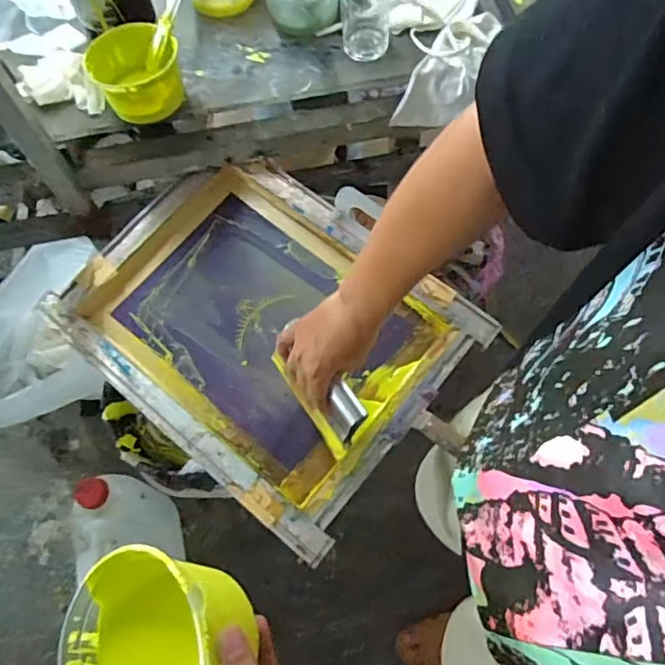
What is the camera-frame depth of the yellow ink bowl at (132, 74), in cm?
73.5
